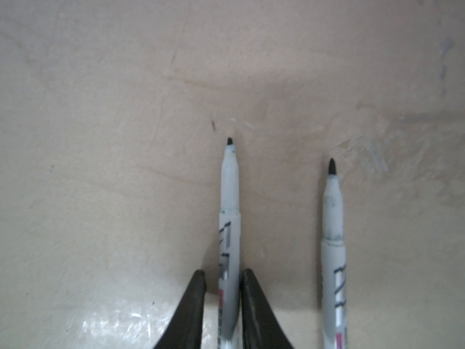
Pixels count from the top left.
Prompt: Up or down, going by the wrist camera, to point the end effector at the white pen @ (334, 251)? Reply in plain English.
Response: In image space, the end effector points at the white pen @ (334, 251) after moving up.

Prompt: Is the white pen @ (334, 251) leftward or rightward of the gripper? Reply in plain English.
Response: The side of the gripper that the white pen @ (334, 251) is on is the right.

